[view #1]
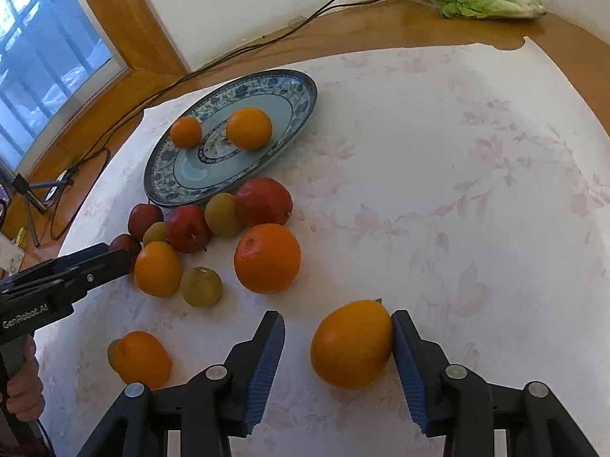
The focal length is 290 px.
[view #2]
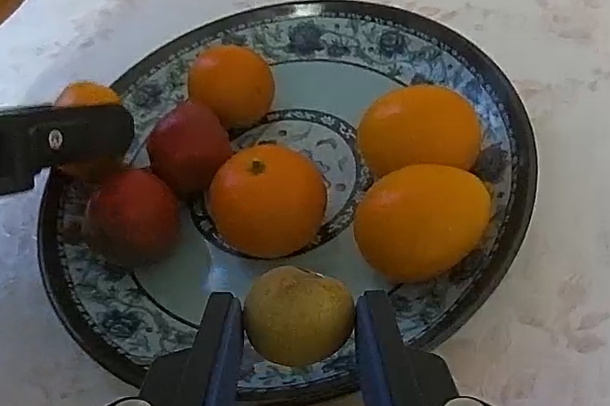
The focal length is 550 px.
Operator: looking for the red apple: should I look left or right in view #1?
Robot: Left
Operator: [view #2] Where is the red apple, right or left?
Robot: Left
